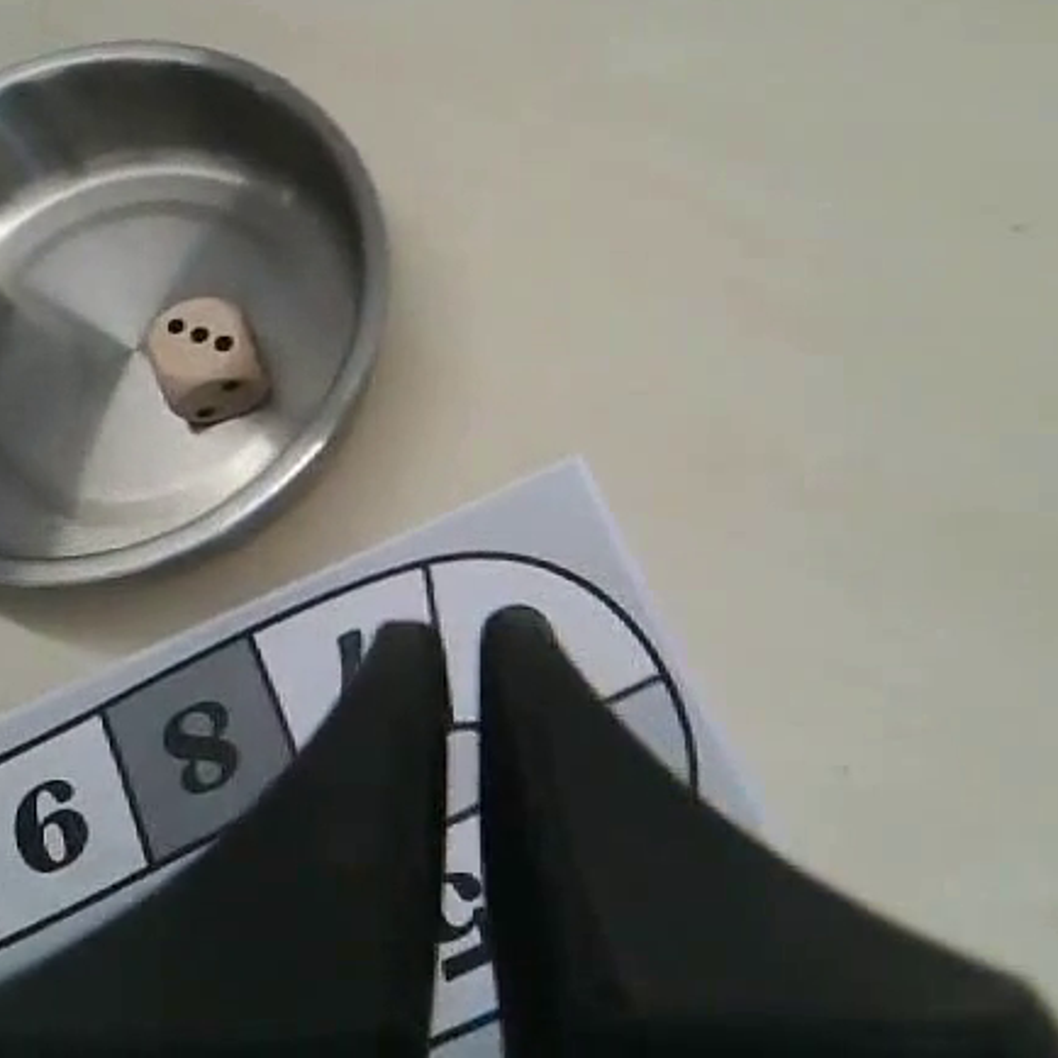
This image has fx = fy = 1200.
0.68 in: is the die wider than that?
Yes
